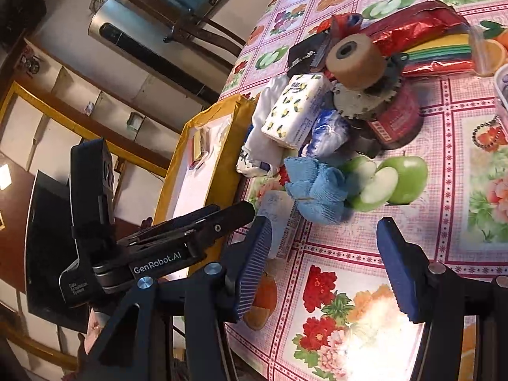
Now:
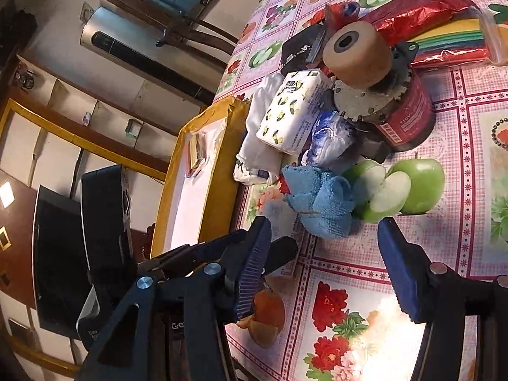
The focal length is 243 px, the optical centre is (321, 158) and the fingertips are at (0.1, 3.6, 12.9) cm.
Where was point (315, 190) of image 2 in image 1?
[312, 178]
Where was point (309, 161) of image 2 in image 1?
[309, 153]
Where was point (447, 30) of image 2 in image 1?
[438, 44]
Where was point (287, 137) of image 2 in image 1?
[290, 132]
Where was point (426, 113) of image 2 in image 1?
[414, 116]
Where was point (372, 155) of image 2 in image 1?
[364, 150]
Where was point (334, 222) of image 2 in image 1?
[328, 207]
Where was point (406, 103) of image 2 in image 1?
[395, 105]
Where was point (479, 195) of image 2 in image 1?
[458, 189]
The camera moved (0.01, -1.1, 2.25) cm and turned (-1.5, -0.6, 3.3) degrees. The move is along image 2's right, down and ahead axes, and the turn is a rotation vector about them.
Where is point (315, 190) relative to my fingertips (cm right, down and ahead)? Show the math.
In image 1: (312, 178)
Lens distortion: small
With the camera's turn undone = (312, 178) rotated by (1.5, 0.6, -3.3) degrees = (316, 172)
Shift in y = 172 - 190 = -18 px
Pixels from centre = 172 - 158 = 14 px
Depth = (focal length * move down - pixels from centre * move ahead) / shift = (243 * (-1.1) - 14 * 2.25) / (-18) = (-267.3 - 31.5) / (-18) = -298.8 / (-18) = 16.6 cm
Right of the camera = (x - centre x) * depth / focal length = (315 - 321) * 16.6 / 243 = -0.4 cm
Down from the camera = (y - centre y) * depth / focal length = (190 - 158) * 16.6 / 243 = 2.2 cm
From the fingertips = (right, down, depth) - fingertips = (-0.4, 2.2, 16.6) - (0.1, 3.6, 12.9) = (-0.5, -1.4, 3.7) cm
Is that point where the fingertips would close? no
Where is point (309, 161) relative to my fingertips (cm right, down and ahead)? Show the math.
In image 1: (309, 153)
Lens distortion: small
With the camera's turn undone = (309, 153) rotated by (1.5, 0.6, -3.3) degrees = (311, 147)
Shift in y = 147 - 161 = -14 px
Pixels from centre = 147 - 158 = -11 px
Depth = (focal length * move down - pixels from centre * move ahead) / shift = (243 * (-1.1) - (-11) * 2.25) / (-14) = (-267.3 - (-24.75)) / (-14) = -242.55 / (-14) = 17.3 cm
Right of the camera = (x - centre x) * depth / focal length = (309 - 321) * 17.3 / 243 = -0.9 cm
Down from the camera = (y - centre y) * depth / focal length = (161 - 158) * 17.3 / 243 = 0.2 cm
From the fingertips = (right, down, depth) - fingertips = (-0.9, 0.2, 17.3) - (0.1, 3.6, 12.9) = (-1.0, -3.4, 4.4) cm
Is that point where the fingertips would close? no
